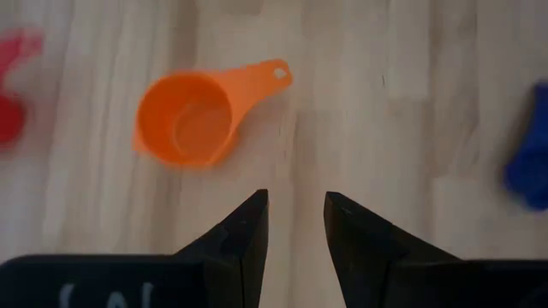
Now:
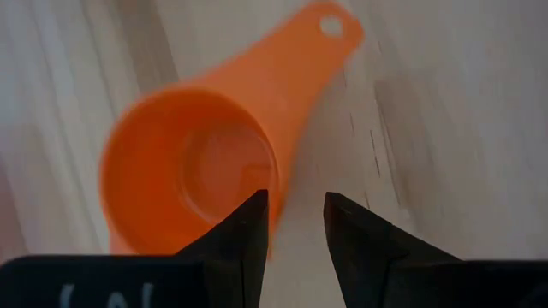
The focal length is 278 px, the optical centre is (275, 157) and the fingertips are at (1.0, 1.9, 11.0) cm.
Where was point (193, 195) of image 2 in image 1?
[179, 140]
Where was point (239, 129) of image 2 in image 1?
[218, 109]
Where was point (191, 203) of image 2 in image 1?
[177, 144]
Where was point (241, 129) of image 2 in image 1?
[219, 109]
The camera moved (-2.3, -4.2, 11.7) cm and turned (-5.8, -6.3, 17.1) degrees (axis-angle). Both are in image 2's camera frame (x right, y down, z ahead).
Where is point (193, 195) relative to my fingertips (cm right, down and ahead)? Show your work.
Match in image 1: (179, 140)
Lens distortion: small
Without the rotation = (179, 140) rotated by (5.8, 6.3, -17.1) degrees = (206, 137)
Disparity in y = 137 - 195 = -58 px
Pixels from centre = 137 - 157 = -20 px
Depth = (focal length × move down - pixels from centre × move ahead) / disparity = (278 × (-4.2) - (-20) × 11.7) / (-58) = (-1167.6 - (-234)) / (-58) = -933.6 / (-58) = 16.1 cm
Right of the camera = (x - centre x) × depth / focal length = (193 - 275) × 16.1 / 278 = -4.7 cm
Down from the camera = (y - centre y) × depth / focal length = (195 - 157) × 16.1 / 278 = 2.2 cm
Offset = (right, down, depth) - fingertips = (-4.7, 2.2, 16.1) - (1.0, 1.9, 11.0) = (-5.7, 0.3, 5.1) cm
Between the fingers? no
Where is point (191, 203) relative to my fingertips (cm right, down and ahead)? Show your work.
Match in image 1: (177, 144)
Lens distortion: small
Without the rotation = (177, 144) rotated by (5.8, 6.3, -17.1) degrees = (206, 141)
Disparity in y = 141 - 203 = -62 px
Pixels from centre = 141 - 157 = -16 px
Depth = (focal length × move down - pixels from centre × move ahead) / disparity = (278 × (-4.2) - (-16) × 11.7) / (-62) = (-1167.6 - (-187.2)) / (-62) = -980.4 / (-62) = 15.8 cm
Right of the camera = (x - centre x) × depth / focal length = (191 - 275) × 15.8 / 278 = -4.8 cm
Down from the camera = (y - centre y) × depth / focal length = (203 - 157) × 15.8 / 278 = 2.6 cm
Offset = (right, down, depth) - fingertips = (-4.8, 2.6, 15.8) - (1.0, 1.9, 11.0) = (-5.8, 0.7, 4.8) cm
Between the fingers? no
